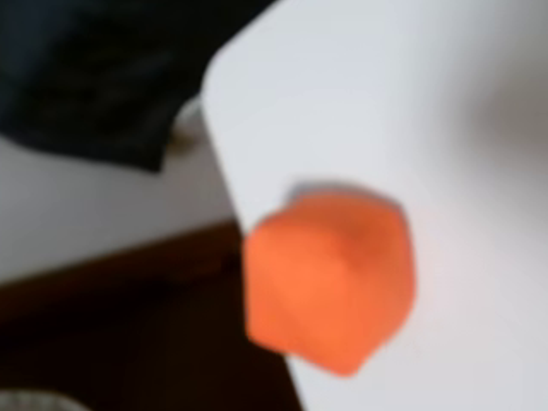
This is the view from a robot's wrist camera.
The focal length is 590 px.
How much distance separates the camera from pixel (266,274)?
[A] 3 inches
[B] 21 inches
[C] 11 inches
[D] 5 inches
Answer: C
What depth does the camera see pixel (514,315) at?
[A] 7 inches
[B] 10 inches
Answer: B
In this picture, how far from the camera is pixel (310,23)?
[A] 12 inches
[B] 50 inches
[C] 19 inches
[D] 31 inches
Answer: A
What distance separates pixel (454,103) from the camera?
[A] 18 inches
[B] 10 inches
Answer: B
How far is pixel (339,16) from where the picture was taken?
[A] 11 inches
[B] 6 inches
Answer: A
